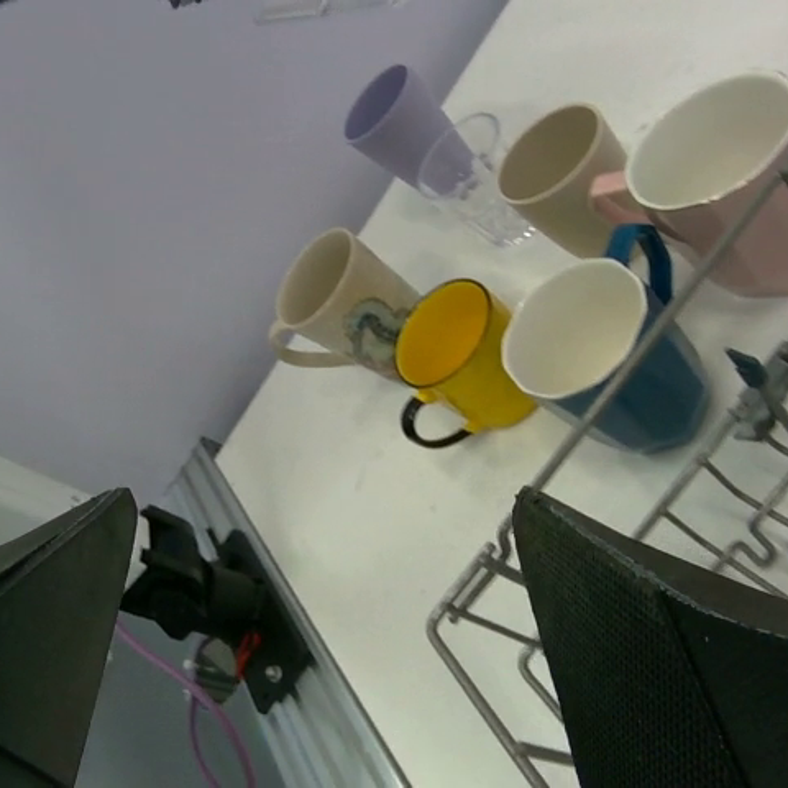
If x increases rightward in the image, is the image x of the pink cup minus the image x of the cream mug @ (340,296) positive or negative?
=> positive
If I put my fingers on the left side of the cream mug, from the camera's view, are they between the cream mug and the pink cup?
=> no
